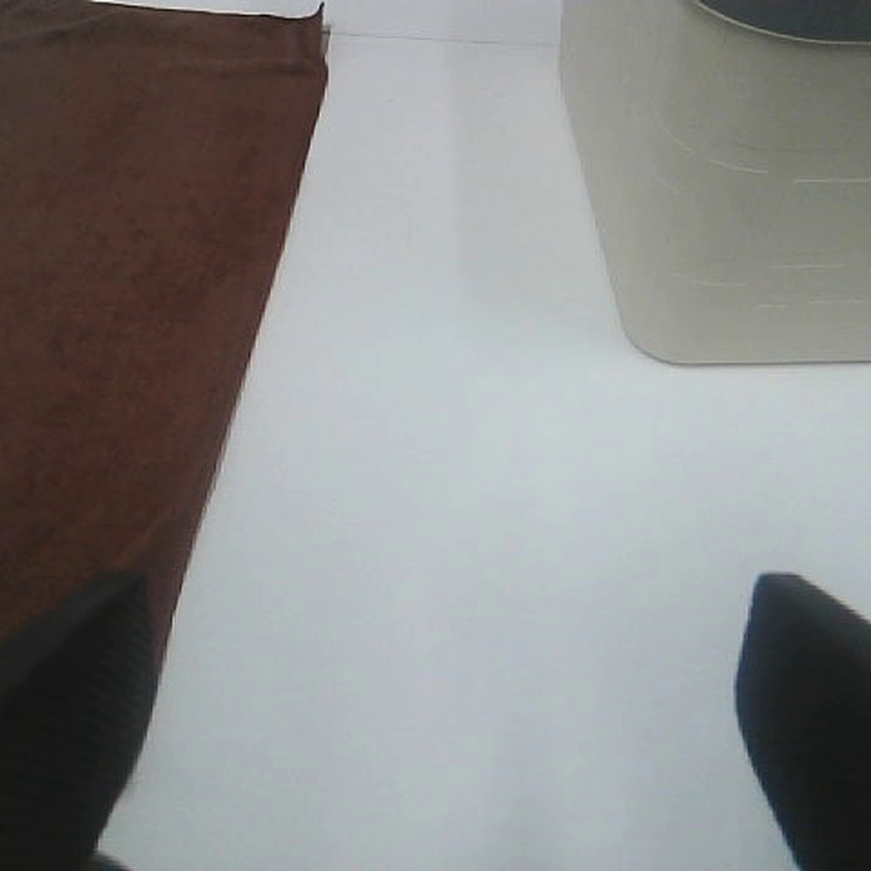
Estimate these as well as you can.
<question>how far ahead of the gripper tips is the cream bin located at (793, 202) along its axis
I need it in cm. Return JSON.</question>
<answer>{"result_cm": 26}</answer>
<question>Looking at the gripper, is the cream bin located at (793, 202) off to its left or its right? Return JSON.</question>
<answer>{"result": "right"}</answer>
